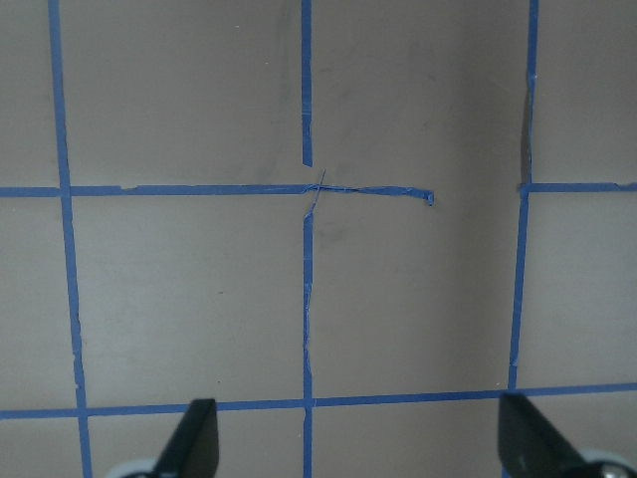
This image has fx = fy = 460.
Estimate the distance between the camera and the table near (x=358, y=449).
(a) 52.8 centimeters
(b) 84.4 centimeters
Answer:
(a)
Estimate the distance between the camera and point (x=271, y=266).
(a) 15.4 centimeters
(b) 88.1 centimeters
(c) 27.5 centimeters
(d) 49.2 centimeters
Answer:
(d)
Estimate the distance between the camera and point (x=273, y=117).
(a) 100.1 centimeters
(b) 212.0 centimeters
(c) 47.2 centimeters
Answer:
(c)
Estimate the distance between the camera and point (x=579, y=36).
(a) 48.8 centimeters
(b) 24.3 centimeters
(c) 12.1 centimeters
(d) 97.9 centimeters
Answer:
(a)
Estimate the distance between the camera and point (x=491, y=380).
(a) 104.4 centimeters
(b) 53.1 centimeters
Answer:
(b)
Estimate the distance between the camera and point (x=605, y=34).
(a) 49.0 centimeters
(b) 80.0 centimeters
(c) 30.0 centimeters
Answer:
(a)
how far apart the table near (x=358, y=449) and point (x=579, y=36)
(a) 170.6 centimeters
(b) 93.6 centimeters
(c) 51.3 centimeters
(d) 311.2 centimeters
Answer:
(c)
